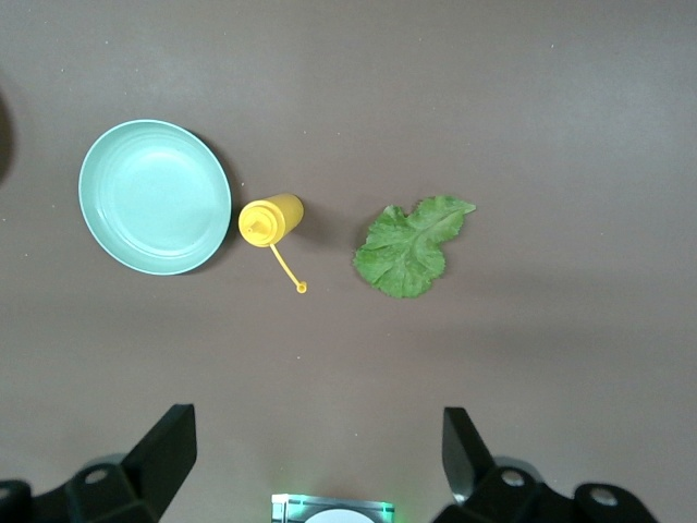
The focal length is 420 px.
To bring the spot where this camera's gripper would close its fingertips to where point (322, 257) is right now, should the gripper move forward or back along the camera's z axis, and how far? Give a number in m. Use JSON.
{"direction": "forward", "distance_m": 0.412}

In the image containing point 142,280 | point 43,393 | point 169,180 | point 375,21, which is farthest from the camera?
point 43,393

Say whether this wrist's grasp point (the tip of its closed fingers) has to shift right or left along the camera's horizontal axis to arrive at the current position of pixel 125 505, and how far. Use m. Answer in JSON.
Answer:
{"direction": "left", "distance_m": 0.039}

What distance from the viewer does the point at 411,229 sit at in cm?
55.0

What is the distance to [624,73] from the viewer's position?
19.92 inches

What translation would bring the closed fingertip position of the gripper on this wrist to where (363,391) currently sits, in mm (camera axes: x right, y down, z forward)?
(28, 130, 458)

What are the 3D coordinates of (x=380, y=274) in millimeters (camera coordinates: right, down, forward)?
(39, 14, 567)

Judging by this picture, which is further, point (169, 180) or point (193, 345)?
point (193, 345)

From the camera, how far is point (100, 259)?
58.7cm

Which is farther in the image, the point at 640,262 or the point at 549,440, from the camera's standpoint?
the point at 549,440

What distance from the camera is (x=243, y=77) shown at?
52.2cm

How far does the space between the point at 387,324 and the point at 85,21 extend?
21.42 inches

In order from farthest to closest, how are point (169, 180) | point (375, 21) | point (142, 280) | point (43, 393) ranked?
point (43, 393)
point (142, 280)
point (169, 180)
point (375, 21)

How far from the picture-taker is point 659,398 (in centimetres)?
60.5

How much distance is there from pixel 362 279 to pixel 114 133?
365mm

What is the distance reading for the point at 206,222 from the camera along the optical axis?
0.561 metres

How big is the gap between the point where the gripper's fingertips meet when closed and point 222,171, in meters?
0.427

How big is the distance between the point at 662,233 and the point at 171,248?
655 mm

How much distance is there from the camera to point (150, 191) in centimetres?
55.5

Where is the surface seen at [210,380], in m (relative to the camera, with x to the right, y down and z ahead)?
(-0.210, 0.175, 0.626)

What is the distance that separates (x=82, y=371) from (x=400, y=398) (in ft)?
1.572

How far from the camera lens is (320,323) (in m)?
0.599

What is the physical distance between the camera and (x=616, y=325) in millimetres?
582

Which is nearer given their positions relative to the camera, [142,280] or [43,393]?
[142,280]

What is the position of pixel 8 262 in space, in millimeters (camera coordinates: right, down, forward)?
(-488, -2, 594)

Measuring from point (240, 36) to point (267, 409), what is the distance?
512mm

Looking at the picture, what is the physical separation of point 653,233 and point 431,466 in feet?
1.503
